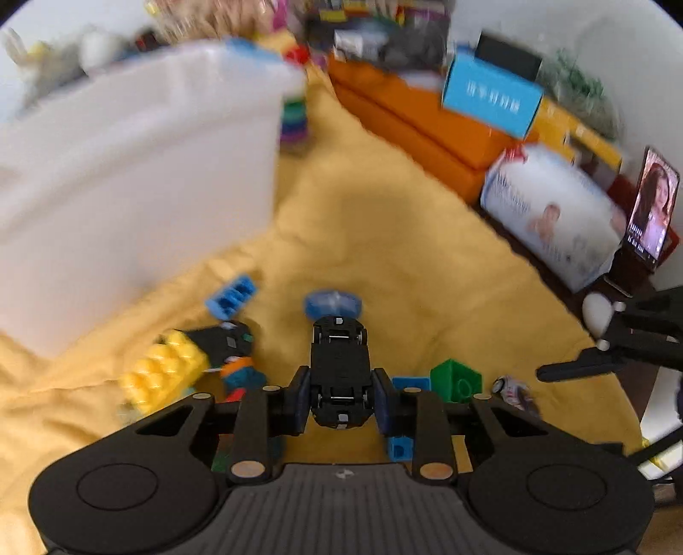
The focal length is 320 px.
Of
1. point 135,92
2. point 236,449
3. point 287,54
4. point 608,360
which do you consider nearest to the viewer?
point 236,449

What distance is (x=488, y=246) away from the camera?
275mm

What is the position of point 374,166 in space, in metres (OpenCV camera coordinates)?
(0.035, -0.146, 0.317)

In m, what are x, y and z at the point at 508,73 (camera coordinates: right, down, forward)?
(0.160, -0.220, 0.214)

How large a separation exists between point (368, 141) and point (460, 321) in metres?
0.248

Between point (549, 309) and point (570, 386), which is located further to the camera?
point (549, 309)

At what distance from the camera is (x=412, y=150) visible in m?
0.348

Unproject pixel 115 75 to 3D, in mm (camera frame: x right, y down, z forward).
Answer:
(-196, -196, 166)

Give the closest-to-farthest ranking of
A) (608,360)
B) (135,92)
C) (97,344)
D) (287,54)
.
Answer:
(608,360)
(97,344)
(135,92)
(287,54)

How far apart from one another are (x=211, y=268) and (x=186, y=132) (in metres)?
0.101

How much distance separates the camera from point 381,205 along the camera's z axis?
0.930ft

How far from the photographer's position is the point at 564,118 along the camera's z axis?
272mm

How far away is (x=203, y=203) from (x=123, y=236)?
0.185ft

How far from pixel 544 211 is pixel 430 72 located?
24.6 cm

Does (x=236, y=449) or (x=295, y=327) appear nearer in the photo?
(x=236, y=449)

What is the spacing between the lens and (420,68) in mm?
321

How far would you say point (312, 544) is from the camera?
40 mm

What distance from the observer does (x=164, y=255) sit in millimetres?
190

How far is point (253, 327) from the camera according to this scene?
20.3 cm

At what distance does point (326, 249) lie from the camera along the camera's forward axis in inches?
9.56

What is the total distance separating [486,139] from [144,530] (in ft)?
1.149

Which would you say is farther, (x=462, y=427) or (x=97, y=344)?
(x=97, y=344)
